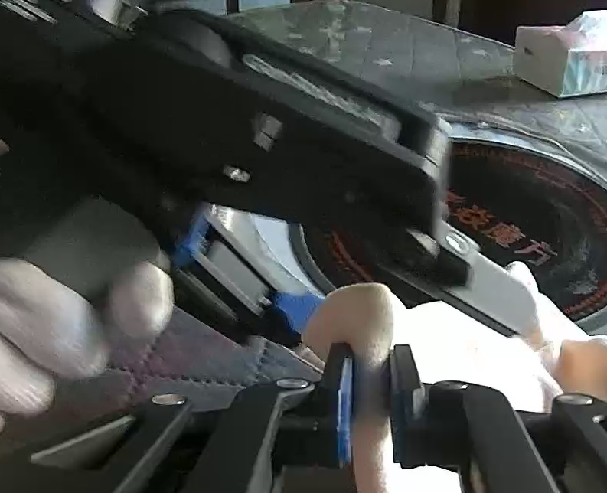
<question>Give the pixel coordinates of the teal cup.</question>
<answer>No teal cup in view, so I can't say.</answer>
<question>ok so point (x=386, y=153) and point (x=556, y=254), which one is further away from the camera in this shot
Tell me briefly.</question>
<answer>Point (x=556, y=254), by depth.</answer>
